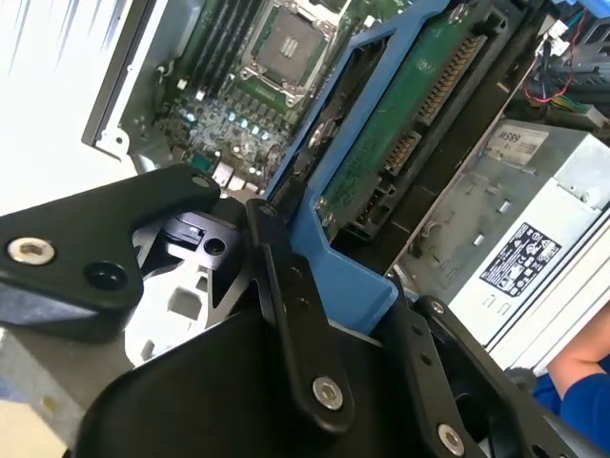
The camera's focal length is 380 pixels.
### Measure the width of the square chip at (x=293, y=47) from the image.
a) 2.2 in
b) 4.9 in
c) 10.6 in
a) 2.2 in

